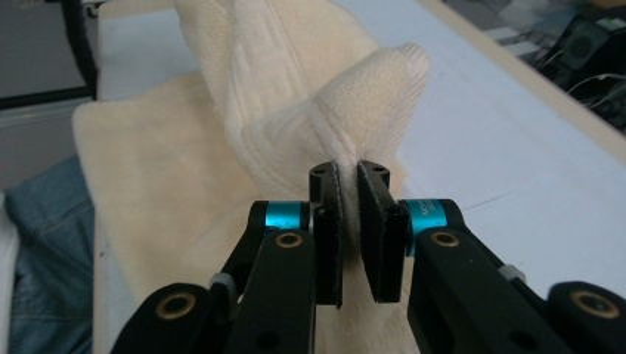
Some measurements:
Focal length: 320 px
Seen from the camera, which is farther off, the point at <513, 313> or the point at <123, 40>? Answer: point at <123, 40>
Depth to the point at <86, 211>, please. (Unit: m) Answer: 0.356
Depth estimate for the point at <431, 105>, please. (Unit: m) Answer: 0.381
